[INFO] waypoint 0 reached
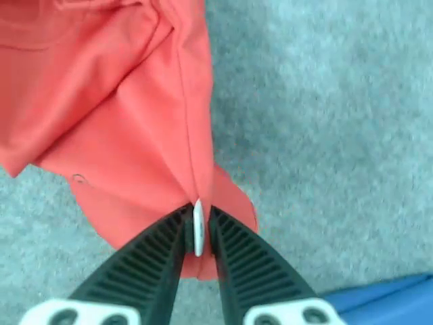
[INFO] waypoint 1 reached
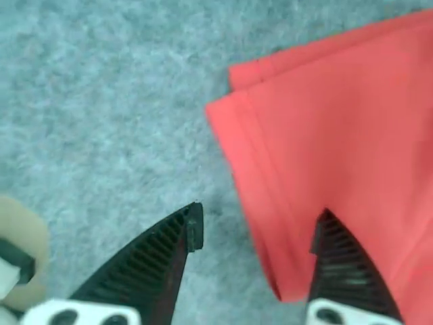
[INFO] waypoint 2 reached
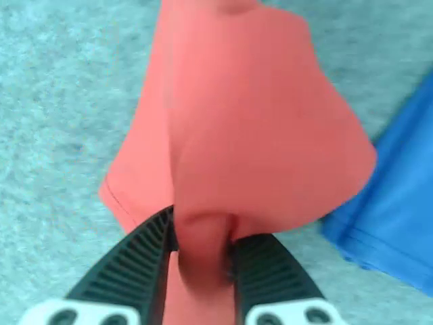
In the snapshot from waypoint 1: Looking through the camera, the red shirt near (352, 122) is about 128mm away.
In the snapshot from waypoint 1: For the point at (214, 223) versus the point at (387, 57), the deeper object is the point at (214, 223).
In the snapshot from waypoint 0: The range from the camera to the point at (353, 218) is 283mm.
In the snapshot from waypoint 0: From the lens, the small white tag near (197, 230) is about 125mm away.
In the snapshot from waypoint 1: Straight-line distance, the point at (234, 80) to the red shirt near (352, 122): 52mm.
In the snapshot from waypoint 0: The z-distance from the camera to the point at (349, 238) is 286mm.
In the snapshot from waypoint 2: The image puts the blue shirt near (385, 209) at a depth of 210mm.
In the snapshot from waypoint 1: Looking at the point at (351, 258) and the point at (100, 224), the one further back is the point at (100, 224).
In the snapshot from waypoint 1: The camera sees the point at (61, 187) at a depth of 142mm.
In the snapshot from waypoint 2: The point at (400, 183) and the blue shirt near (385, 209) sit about 20mm from each other.
